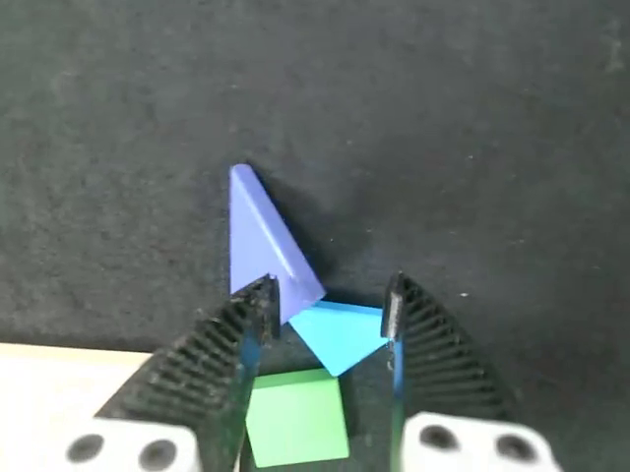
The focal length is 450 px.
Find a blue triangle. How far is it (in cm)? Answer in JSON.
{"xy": [340, 331], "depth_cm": 15.5}
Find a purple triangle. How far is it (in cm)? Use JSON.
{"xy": [263, 248], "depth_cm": 14.5}
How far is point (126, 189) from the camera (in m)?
0.148
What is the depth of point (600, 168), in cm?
14.0
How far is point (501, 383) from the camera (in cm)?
8.9
